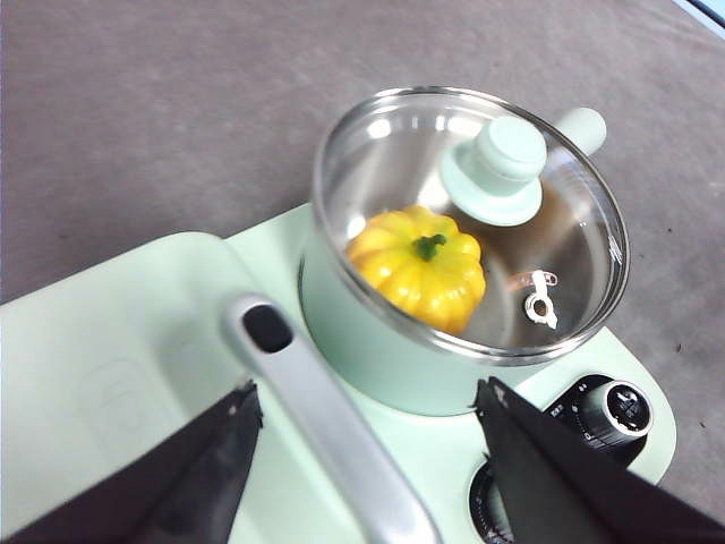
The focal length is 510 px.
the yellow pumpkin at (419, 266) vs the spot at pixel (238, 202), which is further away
the spot at pixel (238, 202)

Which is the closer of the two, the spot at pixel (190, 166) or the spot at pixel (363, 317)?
the spot at pixel (363, 317)

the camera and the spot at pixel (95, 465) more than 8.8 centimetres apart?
yes

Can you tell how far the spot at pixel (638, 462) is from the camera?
29.7 centimetres

